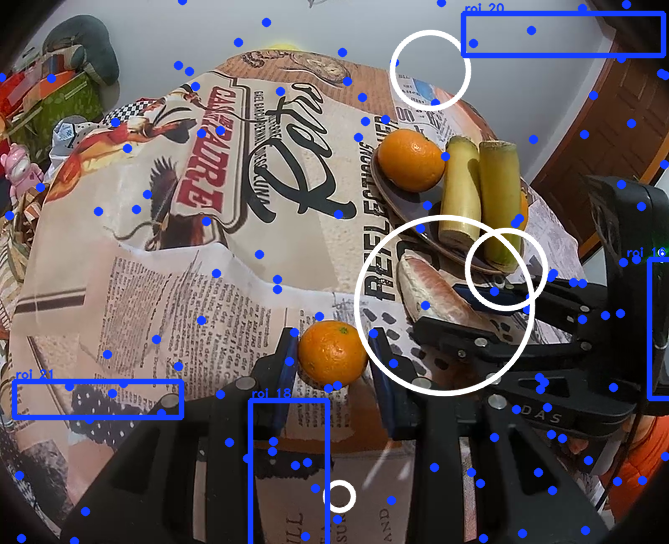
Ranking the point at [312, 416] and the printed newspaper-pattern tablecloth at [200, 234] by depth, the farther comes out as the printed newspaper-pattern tablecloth at [200, 234].
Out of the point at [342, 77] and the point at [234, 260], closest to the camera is the point at [234, 260].
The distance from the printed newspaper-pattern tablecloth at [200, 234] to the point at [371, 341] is 12.0 cm.
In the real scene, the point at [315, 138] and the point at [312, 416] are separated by 26.0 cm, point to point.
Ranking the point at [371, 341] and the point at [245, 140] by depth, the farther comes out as the point at [245, 140].
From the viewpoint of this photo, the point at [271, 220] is 18.7 cm away.
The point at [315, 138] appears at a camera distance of 25.6 cm.
